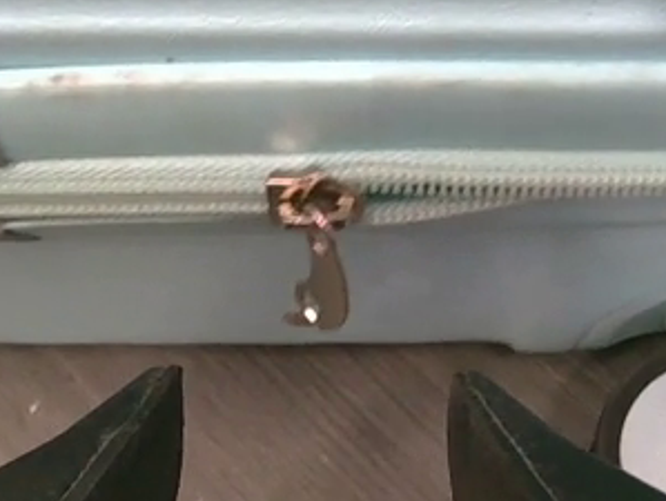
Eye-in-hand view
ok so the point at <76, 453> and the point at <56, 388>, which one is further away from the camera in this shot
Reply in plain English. That's the point at <56, 388>.
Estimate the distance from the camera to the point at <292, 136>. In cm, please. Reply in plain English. The depth is 12.6 cm.
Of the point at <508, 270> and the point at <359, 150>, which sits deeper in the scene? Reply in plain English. I'd go with the point at <508, 270>.
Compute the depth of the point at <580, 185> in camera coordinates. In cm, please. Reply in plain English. Maybe 13.3 cm.
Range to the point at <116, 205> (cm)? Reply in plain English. Estimated at 13.8 cm.
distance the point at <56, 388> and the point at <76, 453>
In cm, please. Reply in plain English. It's about 15.4 cm.
